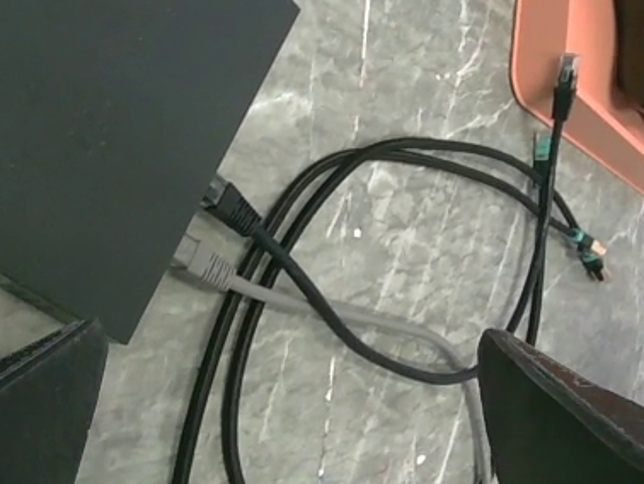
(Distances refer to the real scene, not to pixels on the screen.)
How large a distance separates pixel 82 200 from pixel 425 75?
24.3 cm

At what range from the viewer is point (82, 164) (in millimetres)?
212

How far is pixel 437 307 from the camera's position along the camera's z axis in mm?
400

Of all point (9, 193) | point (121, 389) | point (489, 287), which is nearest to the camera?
point (9, 193)

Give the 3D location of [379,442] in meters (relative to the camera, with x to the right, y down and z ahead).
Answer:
(0.031, 0.109, 0.359)

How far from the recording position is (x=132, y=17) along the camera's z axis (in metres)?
0.226

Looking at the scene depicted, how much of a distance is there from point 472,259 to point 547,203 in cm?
9.8

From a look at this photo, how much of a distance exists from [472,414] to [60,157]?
31.7 centimetres

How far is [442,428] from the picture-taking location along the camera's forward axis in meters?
0.403

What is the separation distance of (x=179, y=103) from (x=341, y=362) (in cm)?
16.0

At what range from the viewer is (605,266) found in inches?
23.03

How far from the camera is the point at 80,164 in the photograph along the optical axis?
21.2cm

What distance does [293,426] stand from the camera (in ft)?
1.028

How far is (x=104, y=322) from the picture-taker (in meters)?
0.217

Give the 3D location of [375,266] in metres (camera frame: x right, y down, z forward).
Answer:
(0.029, 0.013, 0.358)

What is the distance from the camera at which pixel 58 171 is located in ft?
0.678

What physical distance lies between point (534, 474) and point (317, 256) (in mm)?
224

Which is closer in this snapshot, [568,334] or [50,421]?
[50,421]

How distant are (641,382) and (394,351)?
0.412 meters

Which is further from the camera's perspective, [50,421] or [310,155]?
[310,155]

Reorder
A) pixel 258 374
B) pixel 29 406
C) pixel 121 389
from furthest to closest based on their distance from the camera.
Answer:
1. pixel 258 374
2. pixel 121 389
3. pixel 29 406

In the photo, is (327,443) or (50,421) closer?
(50,421)

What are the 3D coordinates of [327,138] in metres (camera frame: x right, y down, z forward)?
(0.003, -0.051, 0.333)
